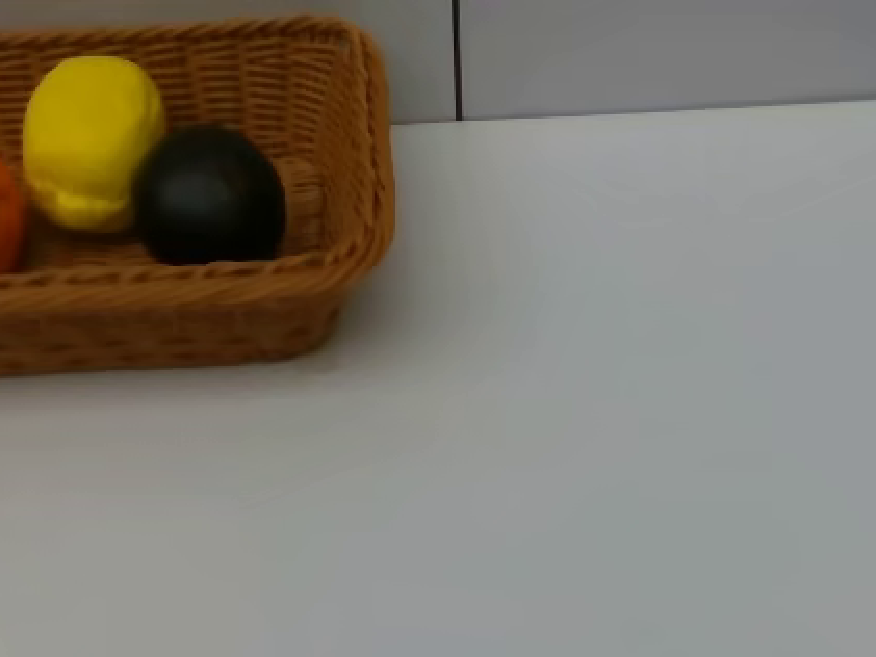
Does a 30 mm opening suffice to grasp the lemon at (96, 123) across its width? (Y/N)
N
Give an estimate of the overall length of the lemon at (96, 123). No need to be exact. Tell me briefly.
The longest side of the lemon at (96, 123) is approximately 79 mm.
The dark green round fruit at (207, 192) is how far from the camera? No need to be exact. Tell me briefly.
The depth of the dark green round fruit at (207, 192) is 511 mm.
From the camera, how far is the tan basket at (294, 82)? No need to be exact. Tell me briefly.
From where the picture was taken, the tan basket at (294, 82) is about 601 mm away.
